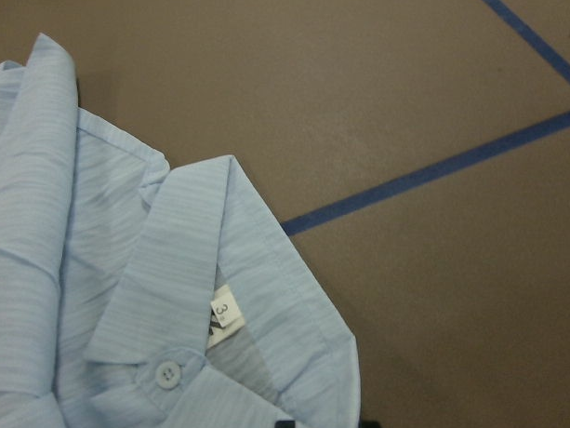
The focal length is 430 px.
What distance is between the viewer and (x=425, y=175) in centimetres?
24.4

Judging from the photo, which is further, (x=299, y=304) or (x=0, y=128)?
(x=0, y=128)

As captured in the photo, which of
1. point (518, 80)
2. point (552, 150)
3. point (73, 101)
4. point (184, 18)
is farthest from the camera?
point (184, 18)

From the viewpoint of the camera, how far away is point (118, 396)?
20.5 centimetres

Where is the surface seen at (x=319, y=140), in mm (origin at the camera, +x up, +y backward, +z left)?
(47, -270, -22)

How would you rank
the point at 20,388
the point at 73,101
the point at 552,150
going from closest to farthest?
the point at 20,388, the point at 552,150, the point at 73,101

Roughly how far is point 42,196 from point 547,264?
0.933 feet

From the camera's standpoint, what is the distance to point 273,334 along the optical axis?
0.210 meters

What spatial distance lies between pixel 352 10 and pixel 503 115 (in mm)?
144

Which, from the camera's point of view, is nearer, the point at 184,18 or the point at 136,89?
the point at 136,89

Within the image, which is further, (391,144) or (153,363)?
(391,144)

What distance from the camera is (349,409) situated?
18.5 centimetres

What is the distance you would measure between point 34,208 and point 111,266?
0.063m

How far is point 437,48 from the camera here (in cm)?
29.4

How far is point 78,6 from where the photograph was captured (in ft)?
1.298

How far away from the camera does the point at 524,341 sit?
0.629ft

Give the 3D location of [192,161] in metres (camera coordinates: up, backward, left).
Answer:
(0.034, -0.280, 0.060)

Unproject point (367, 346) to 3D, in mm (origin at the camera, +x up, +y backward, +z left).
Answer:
(-62, -202, -39)

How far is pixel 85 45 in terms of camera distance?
36.4 centimetres

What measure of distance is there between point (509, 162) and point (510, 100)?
48 millimetres

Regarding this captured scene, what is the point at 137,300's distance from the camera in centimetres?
22.9

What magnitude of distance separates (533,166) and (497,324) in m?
0.095
